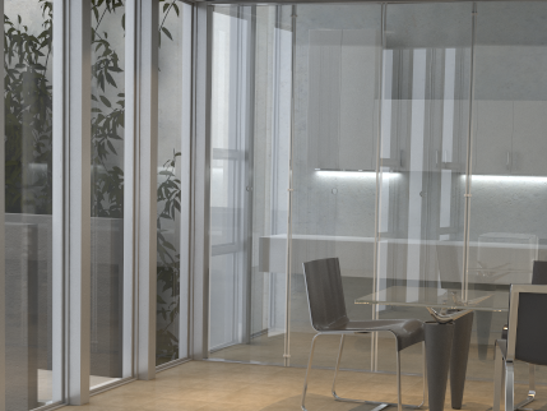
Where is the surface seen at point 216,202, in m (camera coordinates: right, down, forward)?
(-0.43, -0.02, 8.65)

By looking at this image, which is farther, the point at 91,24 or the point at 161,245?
the point at 161,245

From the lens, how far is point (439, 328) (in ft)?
20.6

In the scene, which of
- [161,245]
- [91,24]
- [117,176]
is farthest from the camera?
[161,245]

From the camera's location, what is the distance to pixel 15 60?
647cm

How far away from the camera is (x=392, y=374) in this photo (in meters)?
8.16

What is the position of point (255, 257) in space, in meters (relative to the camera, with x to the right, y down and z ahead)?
(-0.13, 0.39, 8.52)

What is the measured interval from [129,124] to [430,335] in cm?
265

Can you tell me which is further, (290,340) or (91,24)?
(290,340)

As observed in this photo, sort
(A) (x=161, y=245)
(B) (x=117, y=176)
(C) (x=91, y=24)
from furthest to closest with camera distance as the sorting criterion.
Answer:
(A) (x=161, y=245) > (B) (x=117, y=176) > (C) (x=91, y=24)

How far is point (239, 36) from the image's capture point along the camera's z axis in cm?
855

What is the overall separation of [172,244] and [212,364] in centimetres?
95

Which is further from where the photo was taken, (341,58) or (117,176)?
(341,58)

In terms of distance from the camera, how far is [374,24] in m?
8.20

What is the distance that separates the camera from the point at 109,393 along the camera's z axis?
735 centimetres

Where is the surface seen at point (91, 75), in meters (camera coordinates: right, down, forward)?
(-1.13, -0.80, 7.25)

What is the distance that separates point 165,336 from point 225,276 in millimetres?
675

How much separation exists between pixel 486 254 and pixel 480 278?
18cm

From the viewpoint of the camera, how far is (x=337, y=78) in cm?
828

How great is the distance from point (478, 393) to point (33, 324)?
294cm

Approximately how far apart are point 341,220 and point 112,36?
82.4 inches

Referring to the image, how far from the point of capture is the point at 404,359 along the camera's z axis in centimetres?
815

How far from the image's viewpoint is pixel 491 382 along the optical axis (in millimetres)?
7908
